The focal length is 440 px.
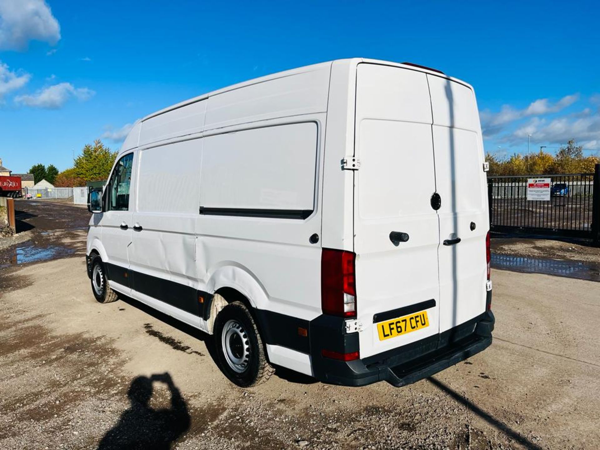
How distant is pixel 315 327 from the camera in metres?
3.07

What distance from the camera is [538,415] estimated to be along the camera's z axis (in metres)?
3.36

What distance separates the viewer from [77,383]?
4.15 m

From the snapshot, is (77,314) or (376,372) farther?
(77,314)

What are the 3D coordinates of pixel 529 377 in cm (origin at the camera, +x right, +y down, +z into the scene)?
(210, 140, 401)

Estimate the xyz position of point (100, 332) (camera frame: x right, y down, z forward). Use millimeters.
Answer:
(-2553, 1380, 5609)

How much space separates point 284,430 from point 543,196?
12.7 metres

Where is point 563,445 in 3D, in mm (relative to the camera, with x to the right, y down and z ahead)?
(1790, 1495, 2969)

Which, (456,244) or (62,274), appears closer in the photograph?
(456,244)

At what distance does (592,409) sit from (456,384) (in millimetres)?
1010

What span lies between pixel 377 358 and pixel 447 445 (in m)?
0.73

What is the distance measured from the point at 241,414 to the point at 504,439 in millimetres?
1944

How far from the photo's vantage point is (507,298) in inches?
267

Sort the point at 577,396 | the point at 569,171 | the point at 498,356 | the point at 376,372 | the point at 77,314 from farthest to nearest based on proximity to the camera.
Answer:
1. the point at 569,171
2. the point at 77,314
3. the point at 498,356
4. the point at 577,396
5. the point at 376,372

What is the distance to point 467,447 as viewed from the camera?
2.96m

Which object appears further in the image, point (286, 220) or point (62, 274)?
point (62, 274)

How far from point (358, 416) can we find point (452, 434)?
69 cm

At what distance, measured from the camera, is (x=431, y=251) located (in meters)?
3.49

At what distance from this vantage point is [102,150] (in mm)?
57156

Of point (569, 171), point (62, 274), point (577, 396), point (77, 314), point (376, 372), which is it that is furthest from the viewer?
point (569, 171)

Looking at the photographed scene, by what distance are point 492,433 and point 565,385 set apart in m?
1.21

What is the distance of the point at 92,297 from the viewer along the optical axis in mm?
7324

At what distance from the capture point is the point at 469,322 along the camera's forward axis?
12.8 ft
